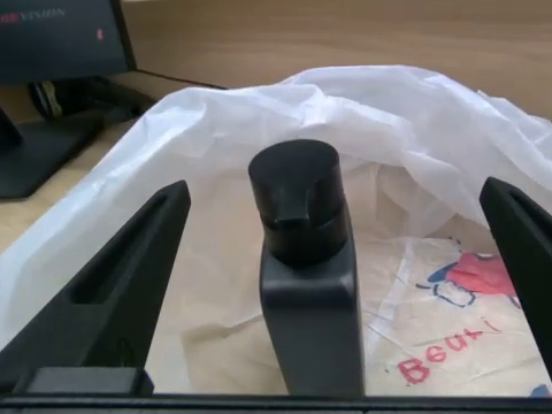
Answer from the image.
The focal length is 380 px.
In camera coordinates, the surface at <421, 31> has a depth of 14.0 in.
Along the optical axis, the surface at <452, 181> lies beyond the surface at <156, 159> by 3.0 in.
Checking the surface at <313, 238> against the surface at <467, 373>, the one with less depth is the surface at <313, 238>.
